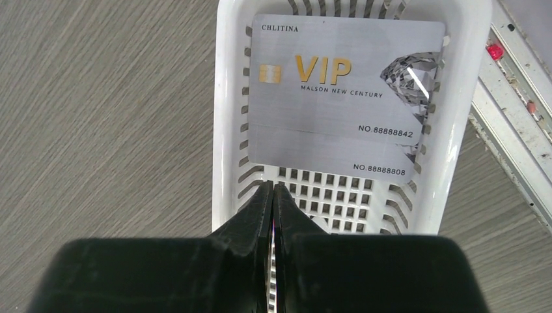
**From the white basket at (362, 205), is the card down or up in the frame?**
up

**Should the white basket at (362, 205) be slid right or left to be centred horizontally, assuming the camera doesn't move?**
left

**Is the card too wide to fit in the gripper, which opens to 4 inches?**
nope

